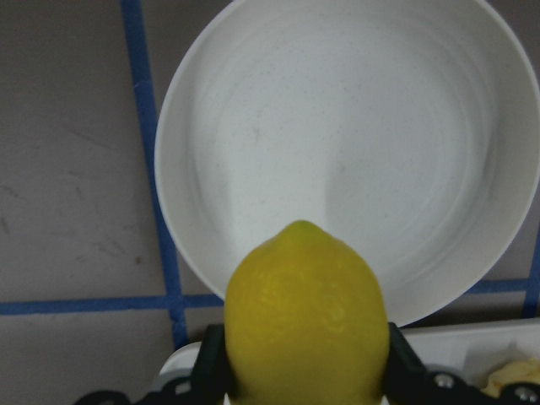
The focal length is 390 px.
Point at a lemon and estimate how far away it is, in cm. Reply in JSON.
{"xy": [306, 326], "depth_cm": 11.8}
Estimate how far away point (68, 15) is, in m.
0.194
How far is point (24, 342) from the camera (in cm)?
25.9
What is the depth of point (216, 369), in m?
0.126
